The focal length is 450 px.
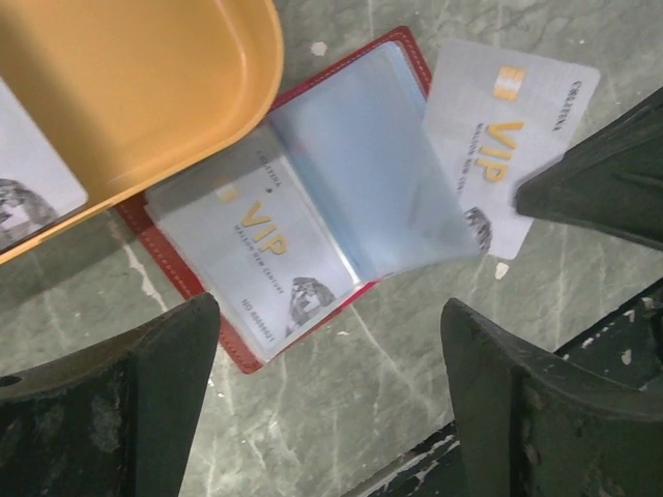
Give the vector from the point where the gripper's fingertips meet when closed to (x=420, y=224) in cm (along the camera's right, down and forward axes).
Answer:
(4.1, -2.9, 5.3)

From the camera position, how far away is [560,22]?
0.247m

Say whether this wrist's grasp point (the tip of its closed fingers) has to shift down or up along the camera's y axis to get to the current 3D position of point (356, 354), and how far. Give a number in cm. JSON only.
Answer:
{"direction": "down", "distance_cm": 3.9}

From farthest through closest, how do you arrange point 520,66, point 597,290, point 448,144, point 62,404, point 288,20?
1. point 597,290
2. point 288,20
3. point 448,144
4. point 520,66
5. point 62,404

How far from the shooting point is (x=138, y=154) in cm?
19.0

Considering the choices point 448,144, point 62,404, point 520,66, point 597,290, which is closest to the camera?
point 62,404

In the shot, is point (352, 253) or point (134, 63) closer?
point (134, 63)

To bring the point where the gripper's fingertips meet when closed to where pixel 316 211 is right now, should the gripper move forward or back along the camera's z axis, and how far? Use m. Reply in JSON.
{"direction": "forward", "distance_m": 0.067}

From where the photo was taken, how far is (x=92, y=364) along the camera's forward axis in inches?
3.42

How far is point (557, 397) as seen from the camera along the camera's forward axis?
6.7 centimetres

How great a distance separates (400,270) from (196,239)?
0.342 ft

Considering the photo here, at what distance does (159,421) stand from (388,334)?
159 millimetres

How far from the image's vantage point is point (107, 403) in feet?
0.267

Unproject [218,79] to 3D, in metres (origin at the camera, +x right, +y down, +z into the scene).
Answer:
(-0.049, -0.073, 0.195)

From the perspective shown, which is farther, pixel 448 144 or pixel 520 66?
pixel 448 144

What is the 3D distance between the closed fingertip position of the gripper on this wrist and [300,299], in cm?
6.9

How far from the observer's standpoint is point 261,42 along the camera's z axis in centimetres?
18.0

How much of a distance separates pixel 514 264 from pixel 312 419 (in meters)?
0.148

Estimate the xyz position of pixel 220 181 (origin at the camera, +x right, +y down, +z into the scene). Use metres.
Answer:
(-0.049, -0.030, 0.200)

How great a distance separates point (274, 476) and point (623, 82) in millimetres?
310

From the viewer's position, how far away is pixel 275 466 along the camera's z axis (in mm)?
238

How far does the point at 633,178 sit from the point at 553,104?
0.037m

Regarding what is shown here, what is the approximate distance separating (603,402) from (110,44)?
0.660 ft

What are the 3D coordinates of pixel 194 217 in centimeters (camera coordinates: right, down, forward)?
(-6.0, -1.3, 19.8)

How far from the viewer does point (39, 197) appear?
0.156m

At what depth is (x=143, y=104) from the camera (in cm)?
18.8
